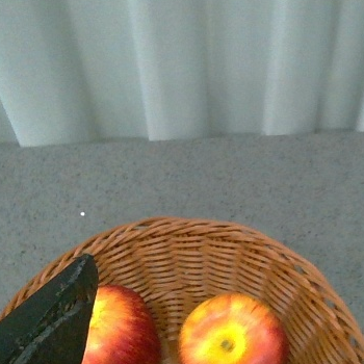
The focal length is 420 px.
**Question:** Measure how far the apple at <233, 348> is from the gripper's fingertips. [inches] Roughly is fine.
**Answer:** Close to 6 inches.

